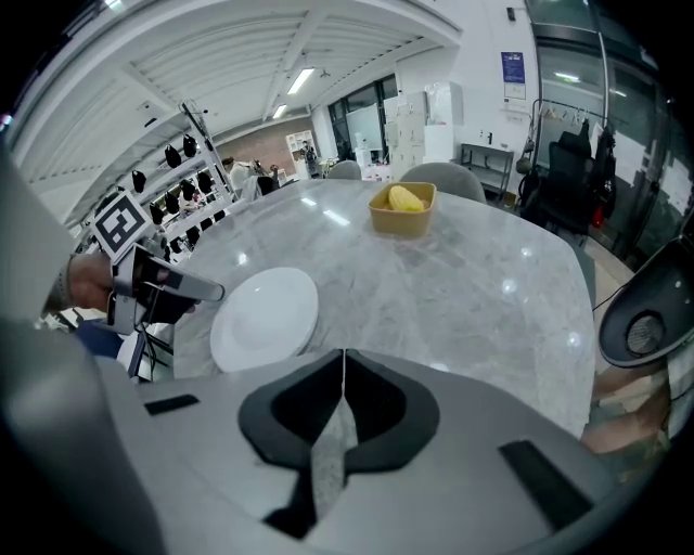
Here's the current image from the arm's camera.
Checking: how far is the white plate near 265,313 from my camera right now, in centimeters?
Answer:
19.8 centimeters
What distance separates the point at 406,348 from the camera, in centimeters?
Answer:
14.2 centimeters
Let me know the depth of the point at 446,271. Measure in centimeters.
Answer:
20.0 centimeters
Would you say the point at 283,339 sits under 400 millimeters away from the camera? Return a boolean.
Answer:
true
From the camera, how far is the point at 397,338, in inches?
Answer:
5.9 inches
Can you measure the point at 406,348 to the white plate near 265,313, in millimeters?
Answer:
175 millimeters
